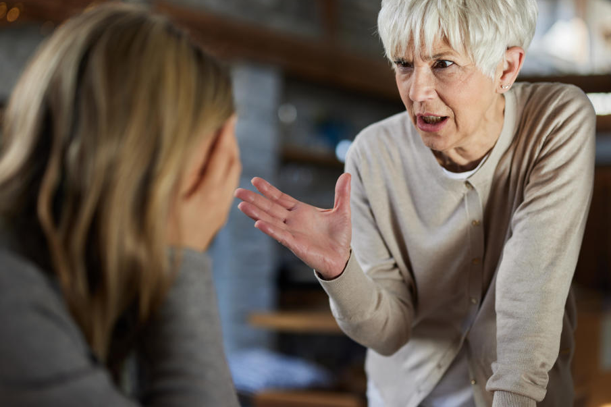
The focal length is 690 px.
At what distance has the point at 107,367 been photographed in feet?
2.81

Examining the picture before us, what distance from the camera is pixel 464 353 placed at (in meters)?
1.23

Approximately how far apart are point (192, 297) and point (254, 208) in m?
0.22

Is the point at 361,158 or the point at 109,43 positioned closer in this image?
the point at 109,43

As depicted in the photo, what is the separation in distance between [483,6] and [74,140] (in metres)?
0.63

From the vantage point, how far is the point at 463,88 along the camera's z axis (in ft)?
3.55

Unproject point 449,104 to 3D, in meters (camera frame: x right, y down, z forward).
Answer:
(0.23, -0.16, 1.09)

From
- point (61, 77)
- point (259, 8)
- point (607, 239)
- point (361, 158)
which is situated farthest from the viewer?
point (607, 239)

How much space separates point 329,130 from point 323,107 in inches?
8.6

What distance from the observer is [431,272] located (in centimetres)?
125

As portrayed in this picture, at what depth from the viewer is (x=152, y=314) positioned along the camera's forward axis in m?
0.84

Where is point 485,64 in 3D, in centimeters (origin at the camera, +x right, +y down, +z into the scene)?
(28, -21, 107)

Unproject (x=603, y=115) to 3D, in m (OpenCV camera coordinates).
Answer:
(2.60, -0.77, 6.07)

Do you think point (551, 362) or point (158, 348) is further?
point (551, 362)

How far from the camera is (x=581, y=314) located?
320cm

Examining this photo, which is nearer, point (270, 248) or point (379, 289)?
point (379, 289)

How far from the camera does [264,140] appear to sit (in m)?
5.31

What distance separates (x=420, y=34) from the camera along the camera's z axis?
1.07m

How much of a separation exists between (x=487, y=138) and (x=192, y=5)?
3860 mm

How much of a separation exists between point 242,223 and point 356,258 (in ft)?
13.1

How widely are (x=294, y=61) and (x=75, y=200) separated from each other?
4.83 m

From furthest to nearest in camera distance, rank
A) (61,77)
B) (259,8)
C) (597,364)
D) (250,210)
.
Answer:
(259,8) → (597,364) → (250,210) → (61,77)

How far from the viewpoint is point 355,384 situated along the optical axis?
336 centimetres
